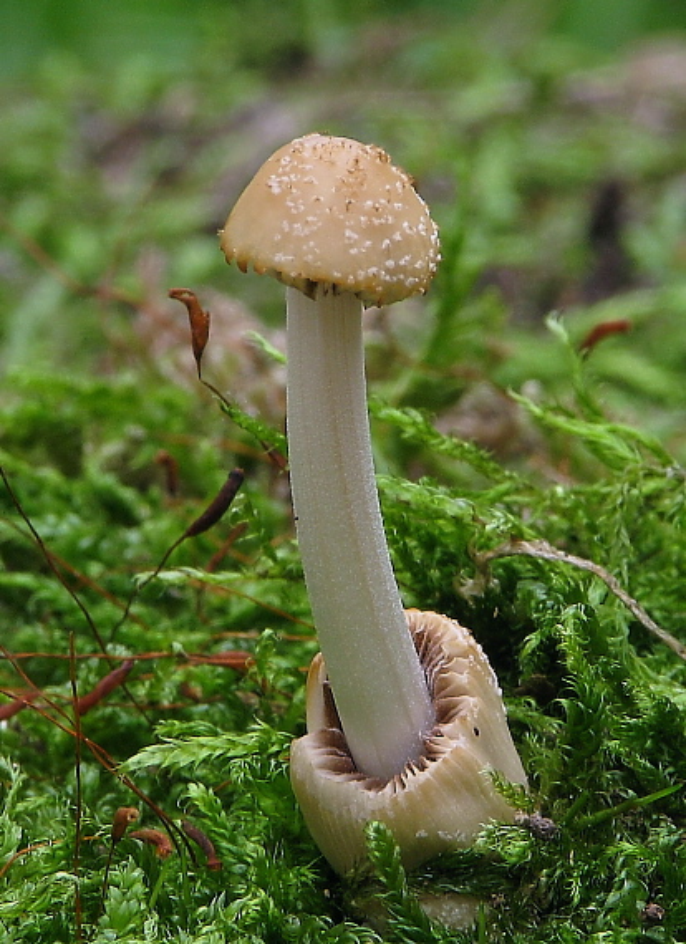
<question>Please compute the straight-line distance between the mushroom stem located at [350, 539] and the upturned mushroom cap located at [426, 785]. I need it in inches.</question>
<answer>0.4 inches</answer>
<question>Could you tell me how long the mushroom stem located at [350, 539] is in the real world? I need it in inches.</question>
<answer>0.7 inches</answer>
